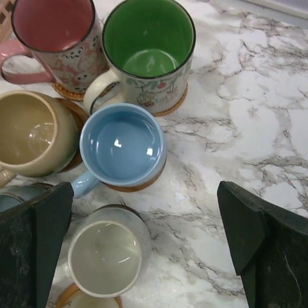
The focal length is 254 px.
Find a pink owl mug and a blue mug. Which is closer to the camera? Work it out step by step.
Pink owl mug: at (56, 38), depth ≈ 29.7 cm
Blue mug: at (122, 146), depth ≈ 35.7 cm
Depths: 29.7 < 35.7
Closer: pink owl mug
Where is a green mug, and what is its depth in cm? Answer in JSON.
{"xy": [149, 48], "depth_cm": 36.5}
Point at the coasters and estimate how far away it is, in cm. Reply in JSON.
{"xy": [176, 102], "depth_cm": 36.4}
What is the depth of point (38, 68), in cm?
38.1
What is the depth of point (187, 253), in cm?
35.3
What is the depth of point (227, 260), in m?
0.353
